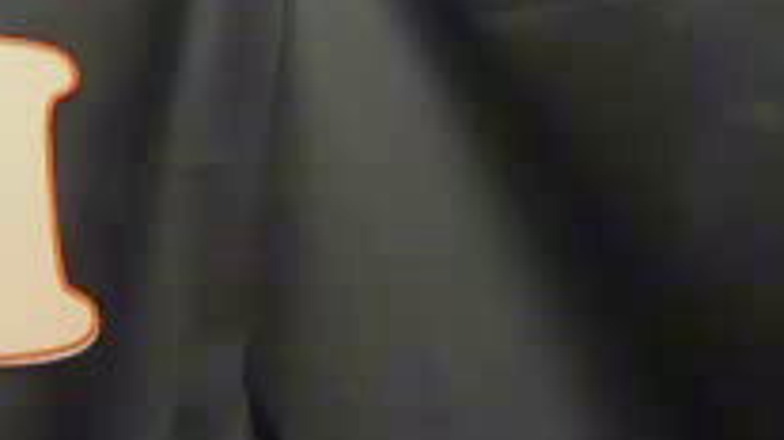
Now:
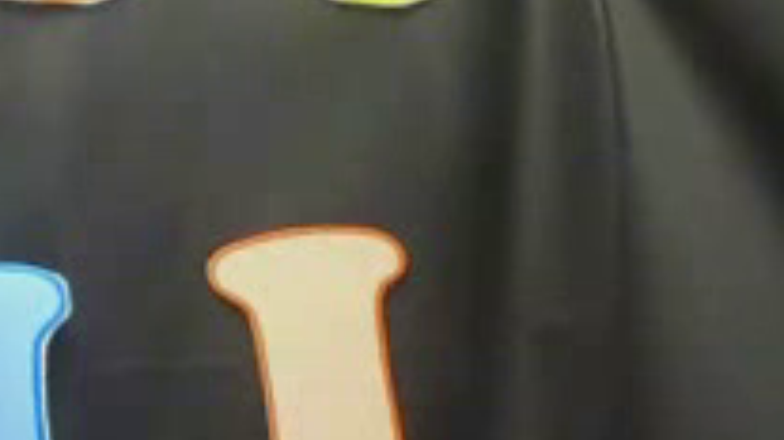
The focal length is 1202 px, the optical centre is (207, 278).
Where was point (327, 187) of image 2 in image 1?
[12, 6]
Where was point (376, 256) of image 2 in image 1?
[52, 71]
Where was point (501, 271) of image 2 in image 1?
[164, 109]
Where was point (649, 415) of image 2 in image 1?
[287, 247]
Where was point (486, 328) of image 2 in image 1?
[145, 159]
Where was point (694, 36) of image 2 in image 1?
out of view
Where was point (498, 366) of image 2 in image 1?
[153, 195]
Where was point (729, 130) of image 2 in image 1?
out of view
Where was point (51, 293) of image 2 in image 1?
out of view
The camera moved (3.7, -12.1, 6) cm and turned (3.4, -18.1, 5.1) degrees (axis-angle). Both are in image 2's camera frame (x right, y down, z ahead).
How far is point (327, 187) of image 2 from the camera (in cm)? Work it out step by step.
Match in image 1: (12, 6)
Lens distortion: too large to triangulate
Depth by eye ≈ 99.4 cm
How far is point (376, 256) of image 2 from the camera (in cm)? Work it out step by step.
Match in image 1: (52, 71)
Lens distortion: too large to triangulate
Depth by eye ≈ 99.0 cm
